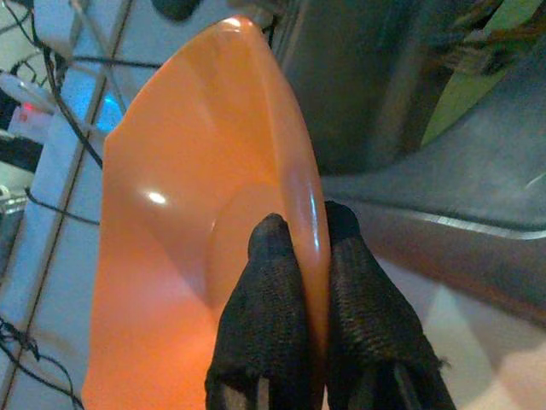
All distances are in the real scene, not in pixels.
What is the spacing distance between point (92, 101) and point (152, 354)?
1.176 feet

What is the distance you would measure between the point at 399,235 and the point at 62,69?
474 millimetres

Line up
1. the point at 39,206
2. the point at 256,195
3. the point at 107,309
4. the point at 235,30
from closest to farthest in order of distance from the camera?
the point at 235,30 < the point at 256,195 < the point at 107,309 < the point at 39,206

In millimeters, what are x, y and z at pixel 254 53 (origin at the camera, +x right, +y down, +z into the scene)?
(-6, -42, 94)

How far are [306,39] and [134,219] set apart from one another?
335 millimetres

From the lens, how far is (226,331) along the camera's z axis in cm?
6.3

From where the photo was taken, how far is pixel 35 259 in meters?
0.44

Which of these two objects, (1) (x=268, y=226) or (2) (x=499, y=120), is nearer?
(1) (x=268, y=226)

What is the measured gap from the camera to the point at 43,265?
0.45 metres

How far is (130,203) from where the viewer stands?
0.717 feet

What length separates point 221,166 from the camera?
0.18m

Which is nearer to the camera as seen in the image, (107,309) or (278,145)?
(278,145)

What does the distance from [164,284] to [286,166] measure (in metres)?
0.17

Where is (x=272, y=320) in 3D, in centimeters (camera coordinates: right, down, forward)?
(-0.1, 2.0, 6.0)

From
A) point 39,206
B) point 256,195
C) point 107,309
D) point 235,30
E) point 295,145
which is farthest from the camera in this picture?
point 39,206

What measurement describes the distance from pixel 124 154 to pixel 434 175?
0.557ft

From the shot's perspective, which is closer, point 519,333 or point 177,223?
point 519,333

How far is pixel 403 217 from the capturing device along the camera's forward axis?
0.13m

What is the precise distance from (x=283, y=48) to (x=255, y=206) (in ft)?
1.10

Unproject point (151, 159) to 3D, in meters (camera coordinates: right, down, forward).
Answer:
(-0.074, -0.028, 0.202)

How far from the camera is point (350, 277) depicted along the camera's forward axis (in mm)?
65

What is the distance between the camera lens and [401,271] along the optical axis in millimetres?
127

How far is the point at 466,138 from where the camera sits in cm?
11.9
